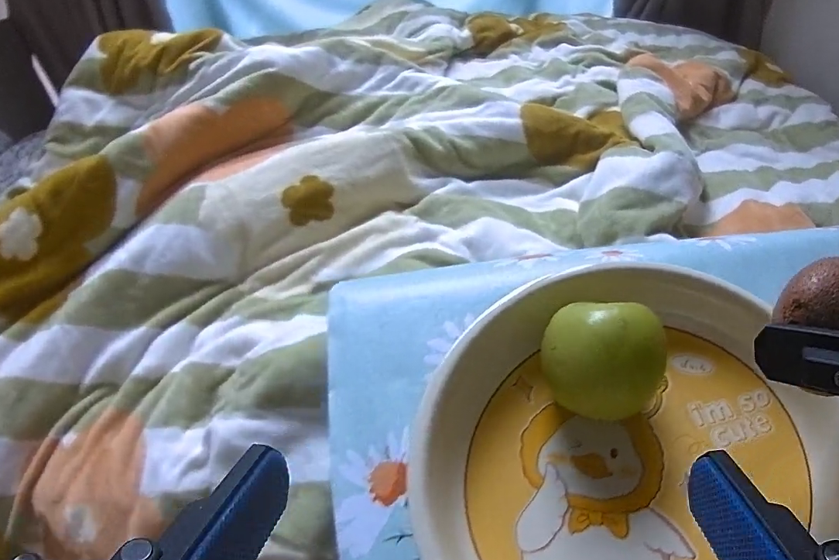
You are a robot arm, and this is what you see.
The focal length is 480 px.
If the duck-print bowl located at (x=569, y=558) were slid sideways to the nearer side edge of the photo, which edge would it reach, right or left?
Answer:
Right
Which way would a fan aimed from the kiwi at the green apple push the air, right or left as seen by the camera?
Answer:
Left
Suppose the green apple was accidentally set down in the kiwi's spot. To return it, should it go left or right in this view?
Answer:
Left
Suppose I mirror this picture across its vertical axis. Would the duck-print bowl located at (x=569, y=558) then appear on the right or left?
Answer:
Left
